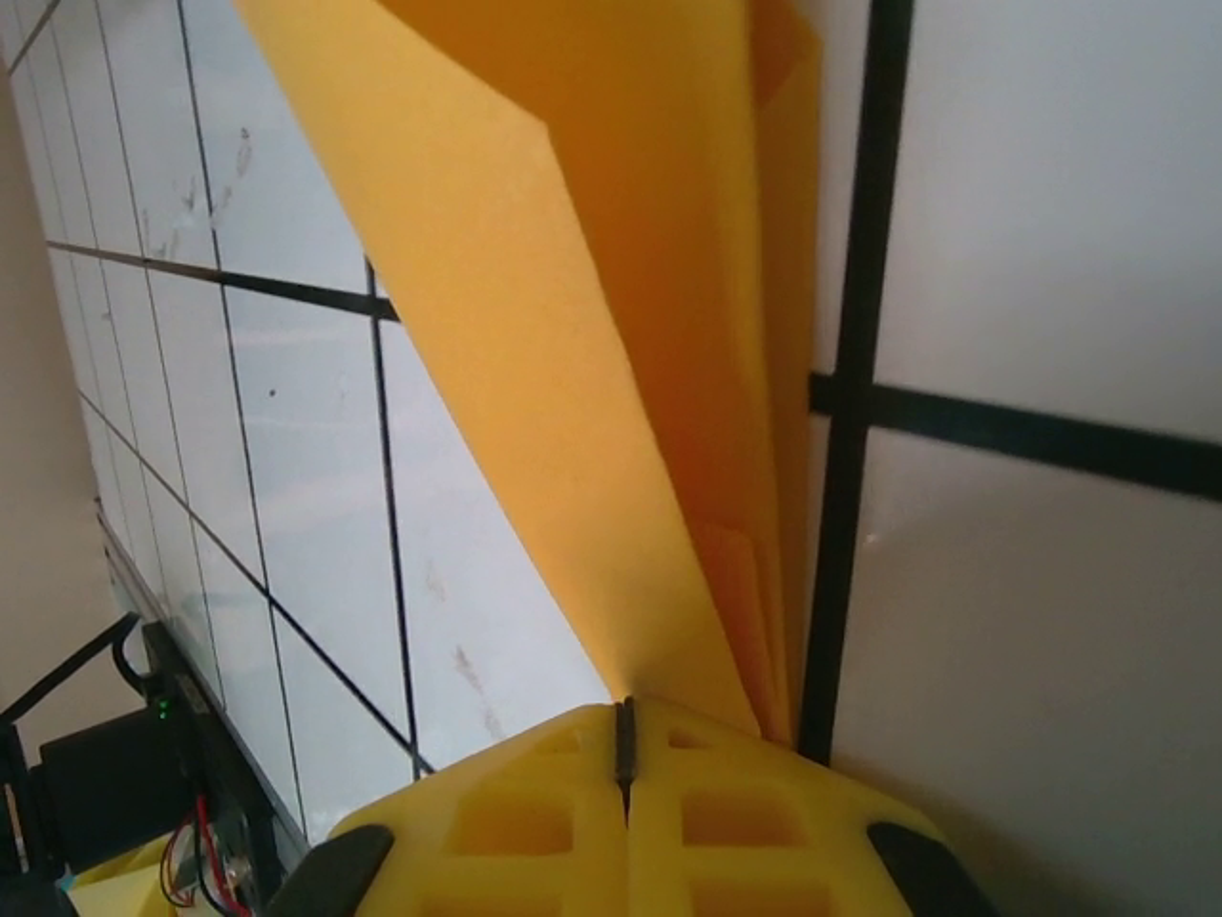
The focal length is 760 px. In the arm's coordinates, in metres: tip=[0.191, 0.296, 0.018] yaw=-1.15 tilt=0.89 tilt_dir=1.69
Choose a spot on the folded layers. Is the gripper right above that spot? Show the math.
Folded layers: pixel (631, 287)
Spot straight below the gripper: (673, 721)
Error right in the picture ~ 0.010 m (measured parallel to the ground, though from here the point appears left of the landing spot)
Error up in the picture ~ 0.055 m
Picture right, in the arm's axes = (cos(yaw), sin(yaw)) = (cos(-1.15), sin(-1.15)) = (0.408, -0.913)
Picture up, in the arm's axes = (-sin(yaw), cos(yaw)) = (0.913, 0.408)
Move = error right * picture right + error up * picture up = 0.010 * (0.408, -0.913) + 0.055 * (0.913, 0.408) = (0.054, 0.013) m
Goal = tip + move = (0.191, 0.296) + (0.054, 0.013) = (0.245, 0.309) m
Length of the move = sqrt(0.054**2 + 0.013**2) = 0.056 m
Lined up (within 0.02 m)? 0.056 >= 0.02, so no
